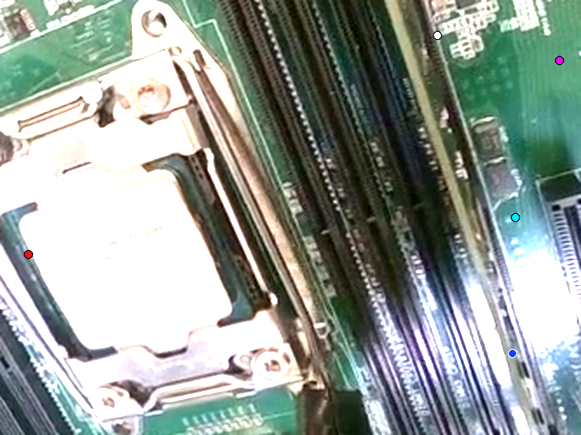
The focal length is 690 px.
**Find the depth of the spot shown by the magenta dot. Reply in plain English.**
13.2 cm from the camera.

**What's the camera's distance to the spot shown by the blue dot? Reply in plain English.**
Depth: 15.7 cm.

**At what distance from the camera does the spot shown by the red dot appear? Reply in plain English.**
Looks like 16.4 cm.

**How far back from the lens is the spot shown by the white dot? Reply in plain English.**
I'd say 13.3 cm.

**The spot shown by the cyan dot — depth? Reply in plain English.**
14.6 cm or so.

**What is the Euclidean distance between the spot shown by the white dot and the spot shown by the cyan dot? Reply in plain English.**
About 4.2 cm.

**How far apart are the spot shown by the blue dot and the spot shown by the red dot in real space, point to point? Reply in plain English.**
About 11.5 cm.

